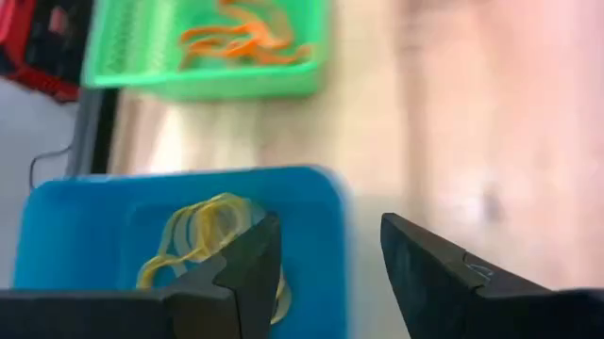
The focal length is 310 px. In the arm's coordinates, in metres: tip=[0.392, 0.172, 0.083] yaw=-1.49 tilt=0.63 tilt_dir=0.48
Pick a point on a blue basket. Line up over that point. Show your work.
Blue basket: at (94, 217)
Where the gripper would land: (359, 233)
Offset right in the picture ≈ -0.175 m
Offset up in the picture ≈ 0.011 m
Picture right, in the arm's axes = (cos(yaw), sin(yaw)) = (cos(-1.49), sin(-1.49)) = (0.081, -0.997)
Picture up, in the arm's axes = (-sin(yaw), cos(yaw)) = (0.997, 0.081)
Move = offset right * picture right + offset up * picture up = -0.175 * (0.081, -0.997) + 0.011 * (0.997, 0.081) = (-0.003, 0.175) m
Target = tip + move = (0.392, 0.172) + (-0.003, 0.175) = (0.389, 0.347) m
Length of the move = sqrt((-0.003)^2 + 0.175^2) = 0.175 m
Already lined up (within 0.02 m)? 0.175 >= 0.02, so no
